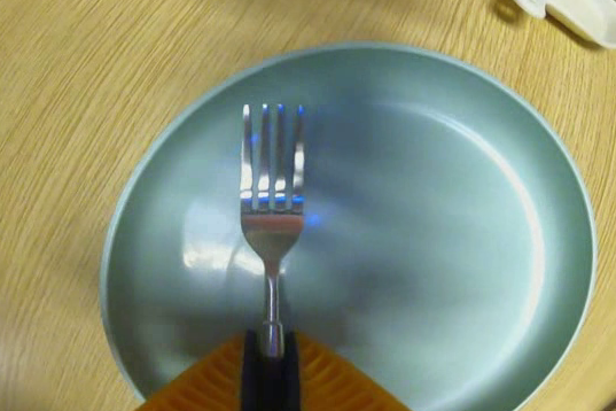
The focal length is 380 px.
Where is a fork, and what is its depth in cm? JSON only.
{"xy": [270, 195], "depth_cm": 14.5}
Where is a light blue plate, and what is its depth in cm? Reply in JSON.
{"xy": [438, 264], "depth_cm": 15.1}
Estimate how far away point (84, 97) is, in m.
0.166
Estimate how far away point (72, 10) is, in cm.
17.2
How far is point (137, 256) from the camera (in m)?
0.136
